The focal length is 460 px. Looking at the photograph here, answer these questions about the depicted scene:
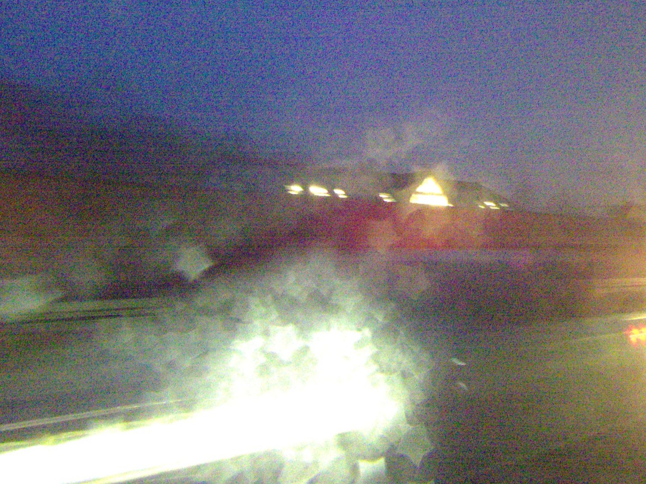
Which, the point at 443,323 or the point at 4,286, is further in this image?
the point at 4,286

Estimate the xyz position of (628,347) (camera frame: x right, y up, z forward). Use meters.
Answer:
(2.20, -0.73, 3.24)

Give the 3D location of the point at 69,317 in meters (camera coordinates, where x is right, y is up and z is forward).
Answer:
(-2.66, -0.77, 4.88)

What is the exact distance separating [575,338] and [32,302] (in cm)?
501

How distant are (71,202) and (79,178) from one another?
0.30 meters

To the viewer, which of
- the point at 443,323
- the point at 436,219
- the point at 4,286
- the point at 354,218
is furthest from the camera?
the point at 436,219

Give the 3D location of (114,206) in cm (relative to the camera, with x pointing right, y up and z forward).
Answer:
(-272, 44, 606)

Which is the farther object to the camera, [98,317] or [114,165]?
[114,165]

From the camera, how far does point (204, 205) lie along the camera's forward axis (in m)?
6.62

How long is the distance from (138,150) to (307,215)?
2.66 m

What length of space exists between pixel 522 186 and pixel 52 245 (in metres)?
59.0

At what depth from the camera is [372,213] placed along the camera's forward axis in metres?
8.05

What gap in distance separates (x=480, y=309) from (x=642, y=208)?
10710 mm

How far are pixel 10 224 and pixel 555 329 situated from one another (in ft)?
19.2

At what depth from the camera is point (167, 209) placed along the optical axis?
20.8ft

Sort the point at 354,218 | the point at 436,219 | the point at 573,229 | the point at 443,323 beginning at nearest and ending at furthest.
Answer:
the point at 443,323 < the point at 354,218 < the point at 436,219 < the point at 573,229

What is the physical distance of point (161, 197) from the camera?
632cm

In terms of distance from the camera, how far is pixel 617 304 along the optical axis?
309 centimetres

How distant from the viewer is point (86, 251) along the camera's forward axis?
19.4 feet

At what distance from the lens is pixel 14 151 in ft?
17.8

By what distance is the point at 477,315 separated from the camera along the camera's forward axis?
120 inches

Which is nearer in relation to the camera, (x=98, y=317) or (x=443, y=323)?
(x=443, y=323)

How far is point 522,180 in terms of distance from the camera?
187 feet
